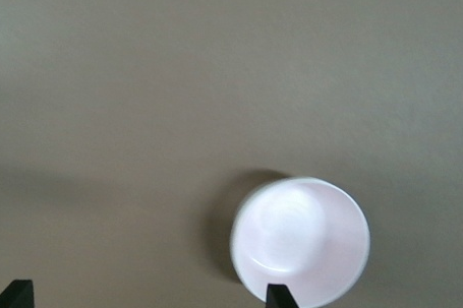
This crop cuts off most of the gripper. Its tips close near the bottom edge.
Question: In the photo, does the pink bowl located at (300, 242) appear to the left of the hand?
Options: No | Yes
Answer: No

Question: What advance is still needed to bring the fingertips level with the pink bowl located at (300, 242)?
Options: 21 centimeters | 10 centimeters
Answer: 21 centimeters

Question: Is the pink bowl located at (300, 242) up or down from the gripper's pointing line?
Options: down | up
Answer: down

